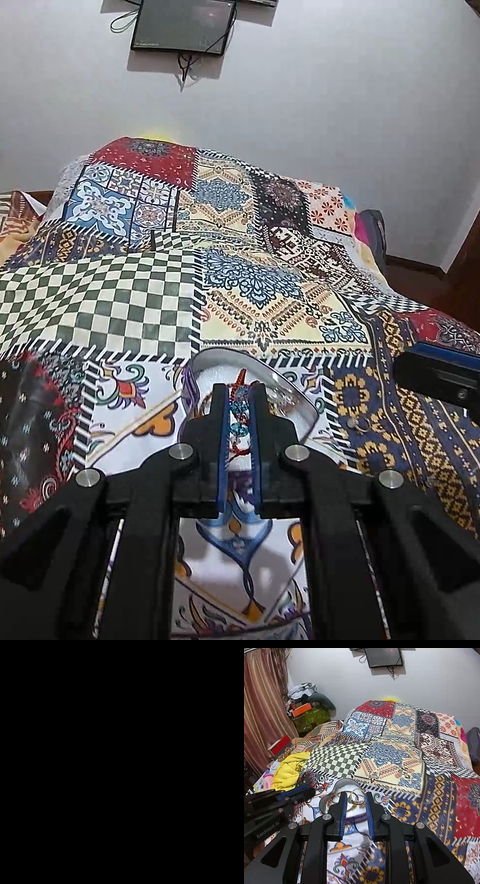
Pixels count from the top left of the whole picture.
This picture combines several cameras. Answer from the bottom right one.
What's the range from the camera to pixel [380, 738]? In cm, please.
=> I'd say 45.7 cm.
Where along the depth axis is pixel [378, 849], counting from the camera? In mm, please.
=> It's about 158 mm away.
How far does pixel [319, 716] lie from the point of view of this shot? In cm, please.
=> Maybe 146.6 cm.
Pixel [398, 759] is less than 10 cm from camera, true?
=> No
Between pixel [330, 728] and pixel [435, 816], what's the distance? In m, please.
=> Looks like 1.040 m.
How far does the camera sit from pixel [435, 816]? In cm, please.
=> Roughly 17.7 cm from the viewpoint.
